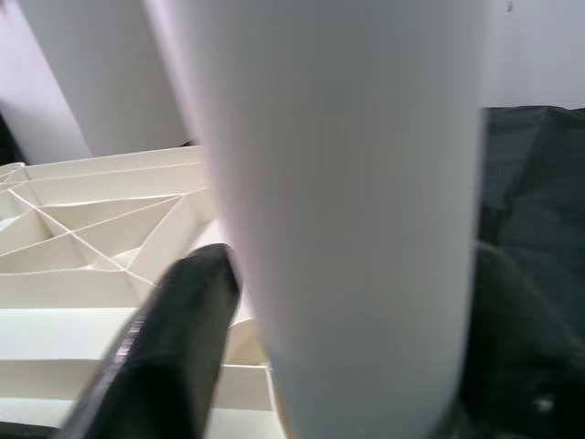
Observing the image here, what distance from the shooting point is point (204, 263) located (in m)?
0.078

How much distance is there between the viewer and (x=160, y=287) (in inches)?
2.82

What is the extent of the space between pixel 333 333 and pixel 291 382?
0.050ft

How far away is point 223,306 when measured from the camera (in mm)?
76

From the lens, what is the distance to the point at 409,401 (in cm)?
5.9

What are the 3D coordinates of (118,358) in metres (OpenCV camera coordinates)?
(-0.029, 0.023, 0.060)

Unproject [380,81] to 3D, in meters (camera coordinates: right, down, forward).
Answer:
(0.011, -0.016, 0.045)

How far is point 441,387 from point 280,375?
2.7 cm

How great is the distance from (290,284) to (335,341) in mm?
11

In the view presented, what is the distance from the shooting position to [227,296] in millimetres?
79

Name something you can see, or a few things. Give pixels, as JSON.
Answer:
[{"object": "leg", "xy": [346, 210]}]

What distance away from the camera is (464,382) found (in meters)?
0.061

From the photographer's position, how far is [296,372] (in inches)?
2.43

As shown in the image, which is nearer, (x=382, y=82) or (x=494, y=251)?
(x=382, y=82)

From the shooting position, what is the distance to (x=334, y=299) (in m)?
0.054

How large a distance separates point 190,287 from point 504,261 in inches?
2.32
